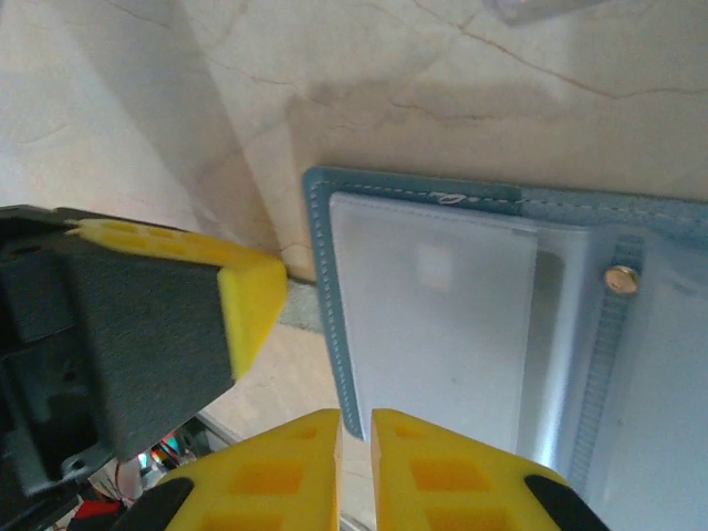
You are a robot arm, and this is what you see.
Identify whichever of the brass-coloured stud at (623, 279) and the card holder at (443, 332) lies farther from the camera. card holder
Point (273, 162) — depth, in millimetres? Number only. 132
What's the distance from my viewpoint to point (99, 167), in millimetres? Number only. 209
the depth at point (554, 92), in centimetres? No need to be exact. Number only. 8
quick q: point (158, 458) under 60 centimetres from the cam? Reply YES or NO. YES
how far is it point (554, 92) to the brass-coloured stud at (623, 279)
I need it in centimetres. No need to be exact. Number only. 4
